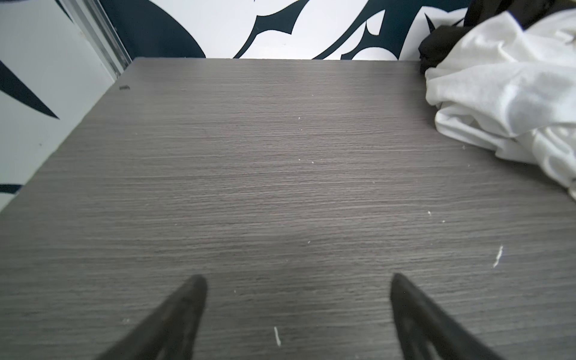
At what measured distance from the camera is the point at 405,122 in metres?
0.270

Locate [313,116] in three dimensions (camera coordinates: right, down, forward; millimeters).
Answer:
(26, -73, 274)

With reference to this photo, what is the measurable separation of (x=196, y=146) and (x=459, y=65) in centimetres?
33.0

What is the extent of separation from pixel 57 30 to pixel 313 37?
39.1 centimetres

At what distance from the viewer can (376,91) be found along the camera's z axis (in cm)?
32.2

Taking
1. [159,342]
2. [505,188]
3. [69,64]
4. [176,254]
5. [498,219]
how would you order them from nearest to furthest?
[159,342]
[176,254]
[498,219]
[505,188]
[69,64]

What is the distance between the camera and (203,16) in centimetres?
33.9

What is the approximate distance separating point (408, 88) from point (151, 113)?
0.390 meters

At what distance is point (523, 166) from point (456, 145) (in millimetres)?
69

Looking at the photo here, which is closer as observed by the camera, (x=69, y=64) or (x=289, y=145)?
(x=289, y=145)

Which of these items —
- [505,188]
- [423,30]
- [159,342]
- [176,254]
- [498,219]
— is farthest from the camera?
[423,30]

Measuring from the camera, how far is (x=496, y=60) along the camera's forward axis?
21.1 cm

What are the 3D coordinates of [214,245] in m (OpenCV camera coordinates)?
(-0.065, 0.055, 0.165)

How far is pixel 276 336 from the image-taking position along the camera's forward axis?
0.131 metres

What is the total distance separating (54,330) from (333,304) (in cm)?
18.3

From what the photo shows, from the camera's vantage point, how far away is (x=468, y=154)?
235 millimetres

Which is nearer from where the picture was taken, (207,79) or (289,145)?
(289,145)

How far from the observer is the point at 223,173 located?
21.0 centimetres

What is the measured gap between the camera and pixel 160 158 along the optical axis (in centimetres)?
22.2

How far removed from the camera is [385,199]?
0.196 metres

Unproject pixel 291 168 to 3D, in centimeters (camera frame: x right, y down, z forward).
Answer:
(-0.2, -0.6, 21.7)

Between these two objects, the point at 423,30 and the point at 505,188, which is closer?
the point at 505,188

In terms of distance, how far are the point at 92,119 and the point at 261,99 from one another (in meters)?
0.220
